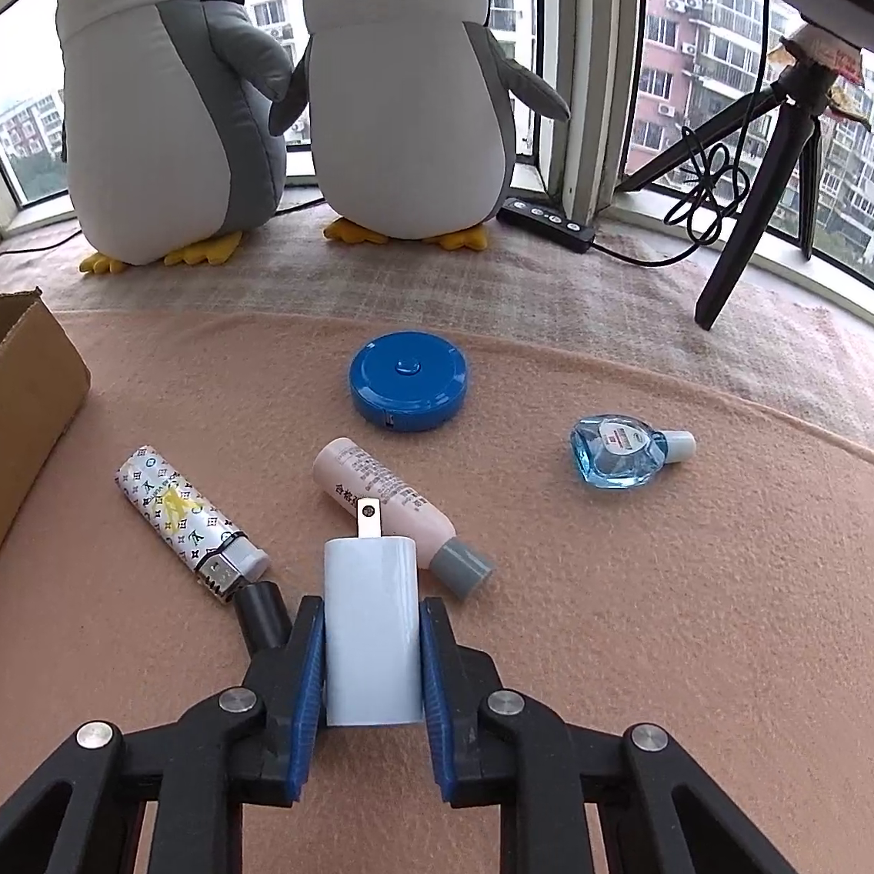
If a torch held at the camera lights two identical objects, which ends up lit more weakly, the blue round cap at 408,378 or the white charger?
The blue round cap
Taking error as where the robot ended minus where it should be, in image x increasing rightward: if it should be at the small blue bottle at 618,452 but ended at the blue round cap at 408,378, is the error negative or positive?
Negative
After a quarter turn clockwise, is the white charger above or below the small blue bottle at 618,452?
Above
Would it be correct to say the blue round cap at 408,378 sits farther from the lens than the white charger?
Yes
